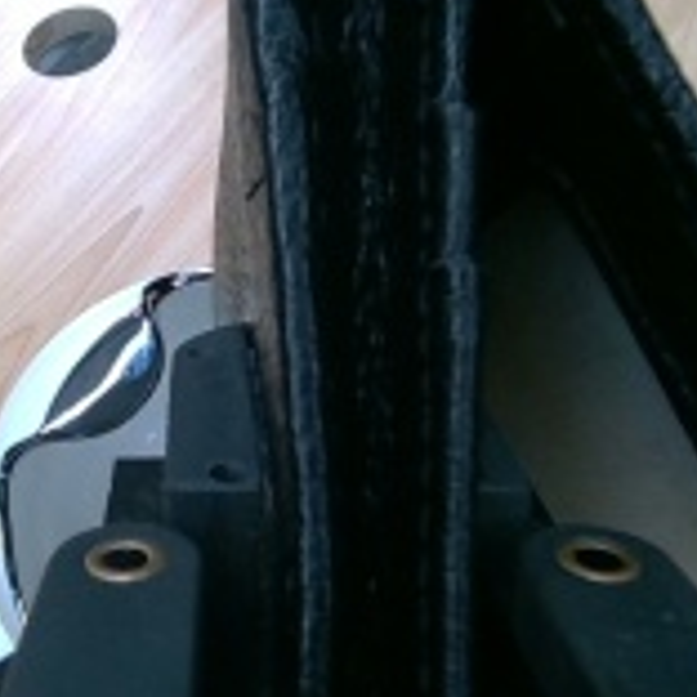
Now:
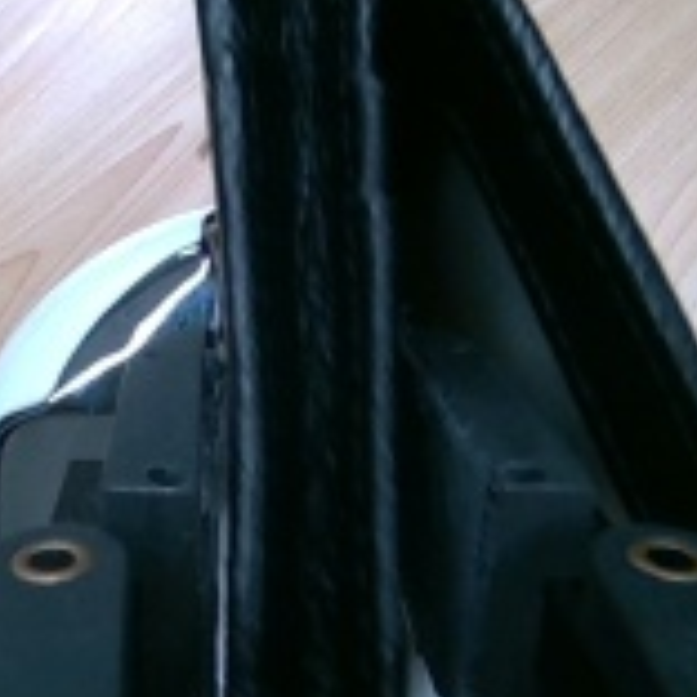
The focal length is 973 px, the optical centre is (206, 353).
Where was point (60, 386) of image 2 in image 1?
[49, 420]
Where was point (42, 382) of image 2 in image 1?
[35, 418]
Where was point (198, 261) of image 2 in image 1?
[146, 314]
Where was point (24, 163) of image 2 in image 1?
[16, 252]
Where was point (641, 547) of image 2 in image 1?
on the gripper
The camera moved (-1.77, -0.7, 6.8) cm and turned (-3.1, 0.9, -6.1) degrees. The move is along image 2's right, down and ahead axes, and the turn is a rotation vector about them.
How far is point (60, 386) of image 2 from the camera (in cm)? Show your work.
In image 1: (49, 420)
Lens distortion: small
With the camera's turn undone = (49, 420) rotated by (3.1, -0.9, 6.1) degrees = (30, 350)
Shift in y = 350 - 386 = -36 px
Pixels from centre = 350 - 353 = -3 px
Depth = (focal length × move down - pixels from centre × move ahead) / shift = (973 × (-0.7) - (-3) × 6.8) / (-36) = (-681.1 - (-20.4)) / (-36) = -660.7 / (-36) = 18.4 cm
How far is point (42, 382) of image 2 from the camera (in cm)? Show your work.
In image 1: (35, 418)
Lens distortion: small
With the camera's turn undone = (35, 418) rotated by (3.1, -0.9, 6.1) degrees = (16, 346)
Shift in y = 346 - 382 = -36 px
Pixels from centre = 346 - 353 = -7 px
Depth = (focal length × move down - pixels from centre × move ahead) / shift = (973 × (-0.7) - (-7) × 6.8) / (-36) = (-681.1 - (-47.6)) / (-36) = -633.5 / (-36) = 17.6 cm
